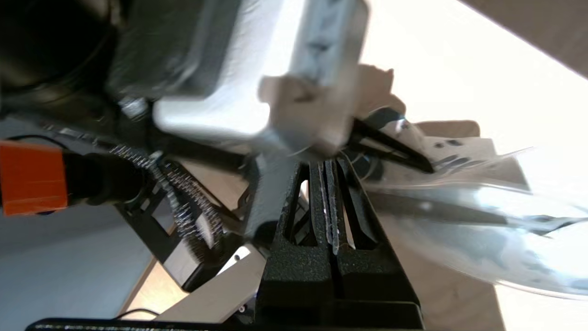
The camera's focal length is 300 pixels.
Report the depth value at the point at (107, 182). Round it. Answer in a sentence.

That's 47 cm.

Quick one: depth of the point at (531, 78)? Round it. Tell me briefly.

21 cm or so.

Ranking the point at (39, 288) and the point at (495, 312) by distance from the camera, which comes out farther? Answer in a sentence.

The point at (39, 288) is deeper.

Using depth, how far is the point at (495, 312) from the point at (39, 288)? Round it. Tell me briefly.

About 111 cm.

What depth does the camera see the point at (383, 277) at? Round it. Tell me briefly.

About 7 cm.

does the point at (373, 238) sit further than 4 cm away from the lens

Yes.

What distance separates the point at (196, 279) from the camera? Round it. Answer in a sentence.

I'd say 50 cm.

